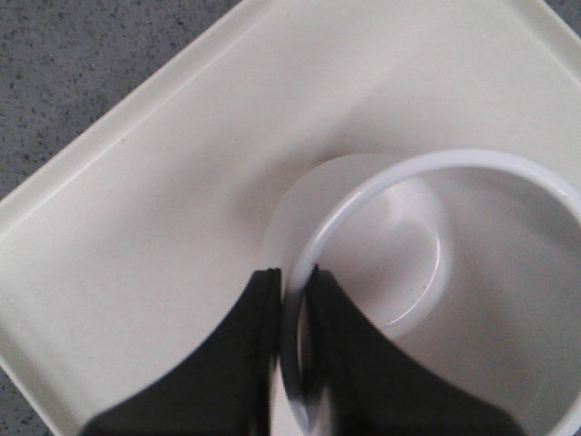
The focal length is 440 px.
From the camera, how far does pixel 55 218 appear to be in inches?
8.61

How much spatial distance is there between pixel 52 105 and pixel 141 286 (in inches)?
4.01

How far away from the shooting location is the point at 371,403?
63 millimetres

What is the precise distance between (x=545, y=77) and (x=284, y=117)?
0.132 m

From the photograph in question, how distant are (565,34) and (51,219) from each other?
26.7 centimetres

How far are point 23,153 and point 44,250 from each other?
1.96 inches

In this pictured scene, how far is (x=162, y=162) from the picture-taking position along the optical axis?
0.726ft

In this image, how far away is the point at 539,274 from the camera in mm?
153

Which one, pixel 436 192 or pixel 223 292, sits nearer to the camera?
pixel 436 192

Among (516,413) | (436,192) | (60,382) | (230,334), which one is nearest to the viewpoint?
(230,334)

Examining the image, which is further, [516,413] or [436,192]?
[436,192]

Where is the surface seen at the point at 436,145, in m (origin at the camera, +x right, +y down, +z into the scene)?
(0.072, -0.026, 0.222)

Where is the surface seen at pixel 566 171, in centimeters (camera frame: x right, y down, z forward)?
(13.5, -1.3, 22.0)

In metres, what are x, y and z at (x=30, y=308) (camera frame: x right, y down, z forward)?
(-0.125, 0.053, 0.215)

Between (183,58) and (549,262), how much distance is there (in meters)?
0.179

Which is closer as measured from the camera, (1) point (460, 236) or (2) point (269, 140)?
(1) point (460, 236)

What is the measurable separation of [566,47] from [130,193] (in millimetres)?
227

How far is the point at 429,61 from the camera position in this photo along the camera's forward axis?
0.226 metres

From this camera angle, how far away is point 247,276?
217mm

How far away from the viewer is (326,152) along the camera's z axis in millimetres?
221

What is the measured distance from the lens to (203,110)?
0.733ft

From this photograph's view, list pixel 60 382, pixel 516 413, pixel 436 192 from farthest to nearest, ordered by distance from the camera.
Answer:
pixel 60 382 > pixel 436 192 > pixel 516 413

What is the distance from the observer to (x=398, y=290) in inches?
7.64
